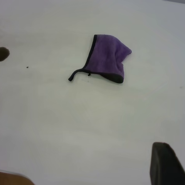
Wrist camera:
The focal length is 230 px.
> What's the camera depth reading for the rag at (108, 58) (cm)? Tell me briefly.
Depth: 57.1 cm.
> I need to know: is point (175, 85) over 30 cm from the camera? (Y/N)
Y
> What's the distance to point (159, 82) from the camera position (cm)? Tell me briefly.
About 56.6 cm.
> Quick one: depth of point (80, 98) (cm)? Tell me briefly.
I'd estimate 53.2 cm.
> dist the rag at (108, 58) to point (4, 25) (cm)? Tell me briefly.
29.5 cm
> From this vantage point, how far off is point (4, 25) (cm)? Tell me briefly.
It's 63.0 cm away.
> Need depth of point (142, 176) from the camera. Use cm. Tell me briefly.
The camera is 45.6 cm from point (142, 176).
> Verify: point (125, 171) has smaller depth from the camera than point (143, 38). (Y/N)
Y
